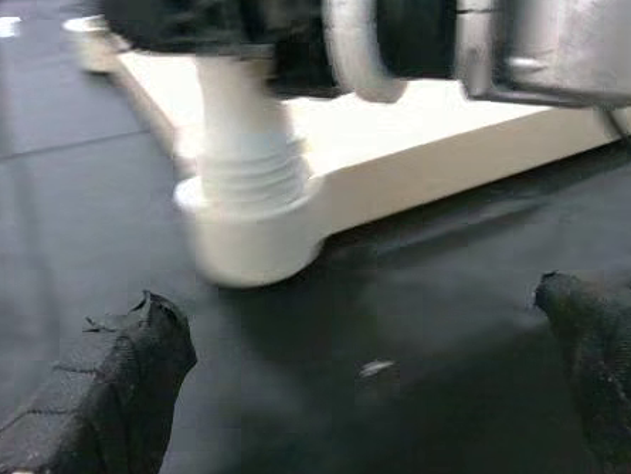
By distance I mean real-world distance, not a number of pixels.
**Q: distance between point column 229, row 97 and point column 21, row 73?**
about 38.3 centimetres

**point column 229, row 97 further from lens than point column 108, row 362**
yep

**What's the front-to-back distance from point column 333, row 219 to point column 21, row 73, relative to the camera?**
about 23.0 centimetres

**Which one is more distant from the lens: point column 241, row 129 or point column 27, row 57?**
point column 27, row 57

